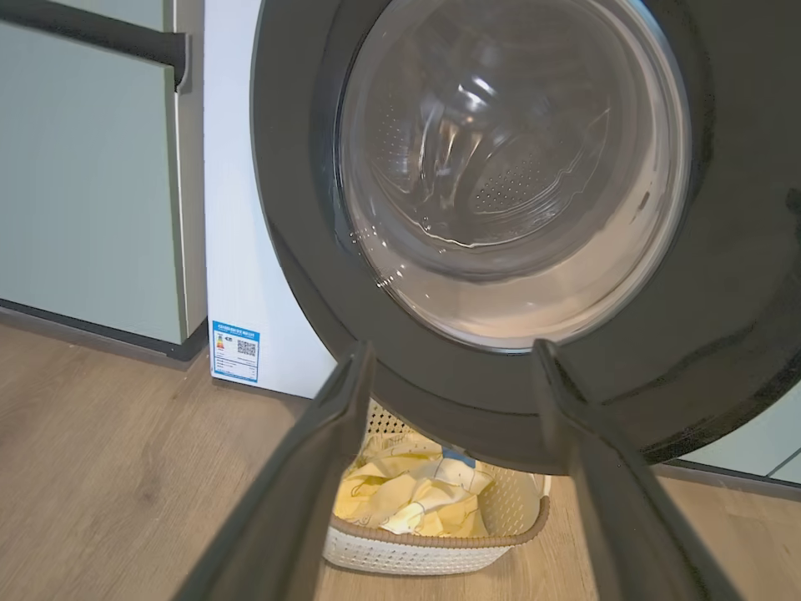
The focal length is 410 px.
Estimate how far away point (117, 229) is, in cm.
48.8
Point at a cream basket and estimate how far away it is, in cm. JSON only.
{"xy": [429, 551], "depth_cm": 44.0}
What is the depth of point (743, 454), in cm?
72.1
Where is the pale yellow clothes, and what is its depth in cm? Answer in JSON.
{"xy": [414, 502], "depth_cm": 43.3}
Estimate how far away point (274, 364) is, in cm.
61.5
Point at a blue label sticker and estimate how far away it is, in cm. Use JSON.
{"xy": [235, 351], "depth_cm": 60.3}
